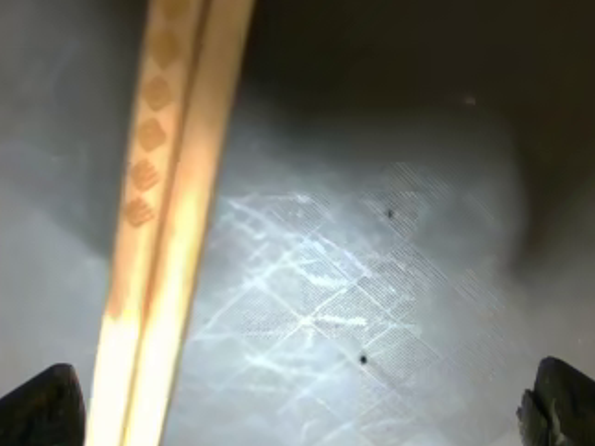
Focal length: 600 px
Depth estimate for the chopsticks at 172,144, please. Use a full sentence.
From where the picture was taken, the chopsticks at 172,144 are about 4 inches away.
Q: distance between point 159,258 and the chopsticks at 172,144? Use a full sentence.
distance from point 159,258 to the chopsticks at 172,144 is roughly 1 inch
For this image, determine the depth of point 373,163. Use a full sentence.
The image puts point 373,163 at a depth of 4 inches.
